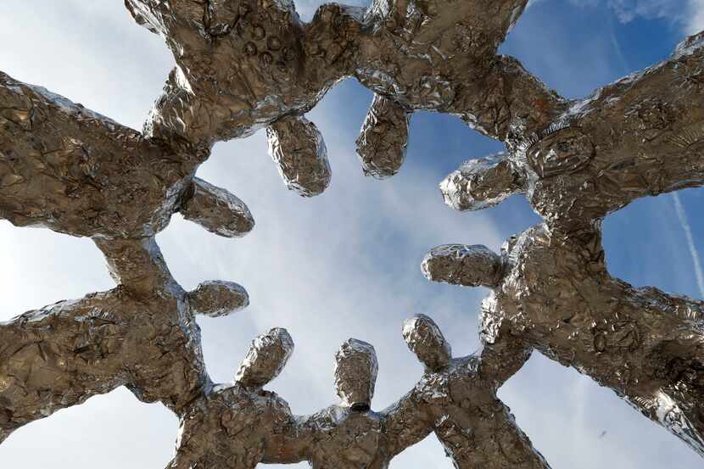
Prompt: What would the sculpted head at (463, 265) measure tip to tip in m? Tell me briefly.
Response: Roughly 0.35 meters at its longest.

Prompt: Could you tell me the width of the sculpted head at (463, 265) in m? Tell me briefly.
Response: My estimate is 0.17 meters.

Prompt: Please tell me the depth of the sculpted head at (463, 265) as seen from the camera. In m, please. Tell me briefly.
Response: About 3.54 meters from the camera.

